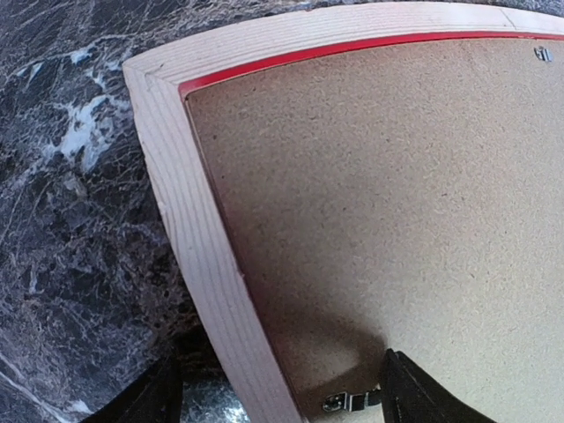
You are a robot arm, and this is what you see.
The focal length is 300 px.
- How far is the rails at pixel 352,403 from the spot at 254,126?
- It's about 10.8 cm.
- The rails at pixel 352,403 is how far from the camera?
- Maybe 9.7 cm.
- Straight-line distance, the spot at 511,176 to the spot at 254,330?
- Roughly 12.9 cm in a straight line.
- How far from the camera would you say the spot at 449,170 is?
- About 10.6 cm.
- What is the distance between the camera and the spot at 217,231?
- 9.1 cm, roughly.
- Does the spot at 254,126 fall at a range of less than 5 cm from the camera?
- no
